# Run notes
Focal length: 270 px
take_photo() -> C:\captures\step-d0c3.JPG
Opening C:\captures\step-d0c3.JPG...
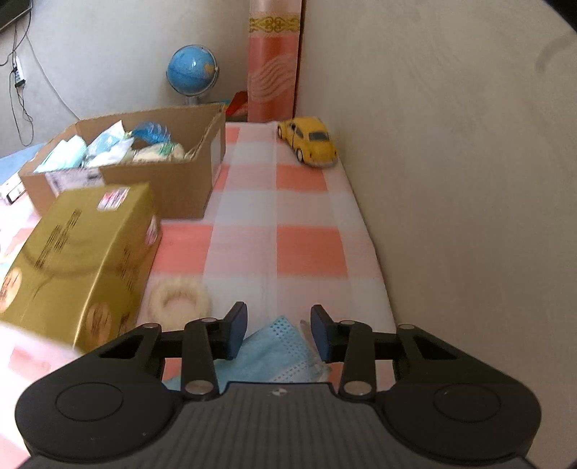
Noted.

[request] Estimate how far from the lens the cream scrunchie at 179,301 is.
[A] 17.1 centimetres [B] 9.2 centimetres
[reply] [A] 17.1 centimetres
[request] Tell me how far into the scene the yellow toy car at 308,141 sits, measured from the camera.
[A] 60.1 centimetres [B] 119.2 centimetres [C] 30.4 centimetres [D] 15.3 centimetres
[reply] [C] 30.4 centimetres
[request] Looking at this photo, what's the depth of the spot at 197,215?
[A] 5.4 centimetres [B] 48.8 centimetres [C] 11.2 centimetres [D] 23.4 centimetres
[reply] [D] 23.4 centimetres
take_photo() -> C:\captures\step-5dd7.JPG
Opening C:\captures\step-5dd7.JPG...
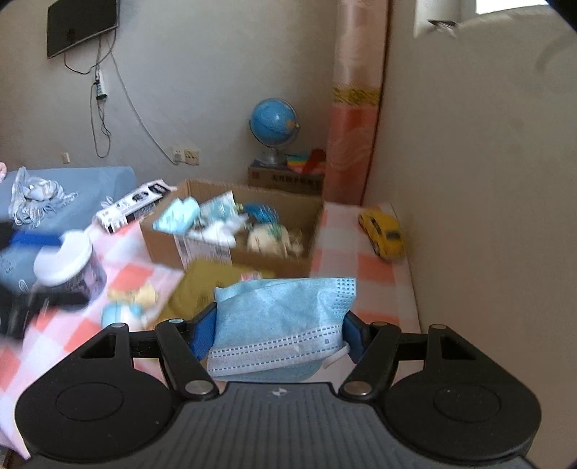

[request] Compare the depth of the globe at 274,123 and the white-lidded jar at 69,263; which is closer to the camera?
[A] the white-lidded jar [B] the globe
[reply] [A] the white-lidded jar
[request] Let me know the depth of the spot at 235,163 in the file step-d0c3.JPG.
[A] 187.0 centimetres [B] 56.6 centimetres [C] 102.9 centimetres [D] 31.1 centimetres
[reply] [D] 31.1 centimetres
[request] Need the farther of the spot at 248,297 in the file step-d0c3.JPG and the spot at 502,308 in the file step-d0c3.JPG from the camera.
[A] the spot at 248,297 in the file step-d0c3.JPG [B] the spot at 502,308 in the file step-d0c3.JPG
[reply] [A] the spot at 248,297 in the file step-d0c3.JPG
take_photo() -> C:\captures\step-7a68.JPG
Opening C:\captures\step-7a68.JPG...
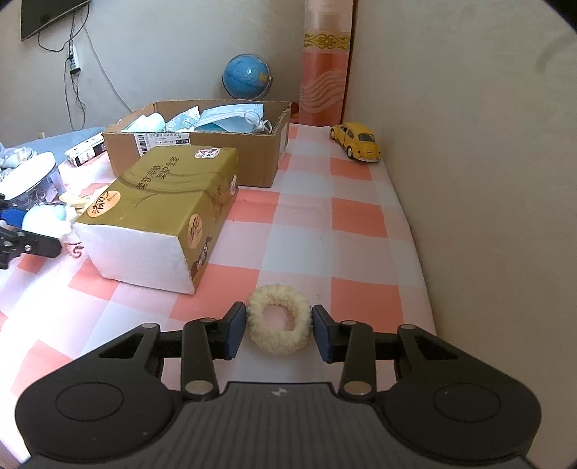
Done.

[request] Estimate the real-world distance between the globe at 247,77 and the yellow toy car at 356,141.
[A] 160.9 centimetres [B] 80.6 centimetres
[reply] [B] 80.6 centimetres
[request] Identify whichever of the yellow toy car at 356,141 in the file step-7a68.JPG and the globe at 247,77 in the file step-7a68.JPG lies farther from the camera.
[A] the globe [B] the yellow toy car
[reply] [A] the globe
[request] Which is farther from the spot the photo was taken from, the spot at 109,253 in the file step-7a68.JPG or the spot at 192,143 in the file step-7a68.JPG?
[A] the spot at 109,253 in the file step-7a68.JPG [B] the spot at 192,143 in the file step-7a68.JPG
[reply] [B] the spot at 192,143 in the file step-7a68.JPG
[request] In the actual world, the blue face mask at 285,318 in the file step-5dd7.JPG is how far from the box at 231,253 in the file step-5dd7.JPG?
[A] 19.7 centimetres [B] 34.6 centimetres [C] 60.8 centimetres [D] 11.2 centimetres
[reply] [A] 19.7 centimetres
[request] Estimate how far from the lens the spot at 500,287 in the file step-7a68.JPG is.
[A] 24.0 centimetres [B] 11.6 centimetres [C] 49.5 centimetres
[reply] [B] 11.6 centimetres
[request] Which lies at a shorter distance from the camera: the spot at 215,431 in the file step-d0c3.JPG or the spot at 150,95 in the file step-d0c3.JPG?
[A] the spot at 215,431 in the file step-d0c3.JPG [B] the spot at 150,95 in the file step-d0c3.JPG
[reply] [A] the spot at 215,431 in the file step-d0c3.JPG
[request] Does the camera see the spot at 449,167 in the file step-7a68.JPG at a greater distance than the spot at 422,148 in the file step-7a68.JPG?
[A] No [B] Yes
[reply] [A] No
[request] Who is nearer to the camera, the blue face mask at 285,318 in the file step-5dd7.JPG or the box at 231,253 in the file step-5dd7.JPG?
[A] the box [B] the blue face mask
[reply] [B] the blue face mask
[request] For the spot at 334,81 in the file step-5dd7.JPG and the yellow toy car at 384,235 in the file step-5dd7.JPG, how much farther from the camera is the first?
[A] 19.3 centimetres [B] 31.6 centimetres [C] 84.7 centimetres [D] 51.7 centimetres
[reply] [B] 31.6 centimetres
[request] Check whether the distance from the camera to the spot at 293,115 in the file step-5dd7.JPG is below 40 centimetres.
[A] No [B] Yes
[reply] [A] No
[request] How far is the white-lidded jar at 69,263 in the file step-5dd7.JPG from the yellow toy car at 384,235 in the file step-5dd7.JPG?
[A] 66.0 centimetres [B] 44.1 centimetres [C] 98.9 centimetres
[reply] [B] 44.1 centimetres
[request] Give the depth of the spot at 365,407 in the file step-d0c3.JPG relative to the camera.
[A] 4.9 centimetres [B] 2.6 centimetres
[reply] [A] 4.9 centimetres
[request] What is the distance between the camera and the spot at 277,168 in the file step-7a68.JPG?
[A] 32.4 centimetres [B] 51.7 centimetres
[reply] [A] 32.4 centimetres
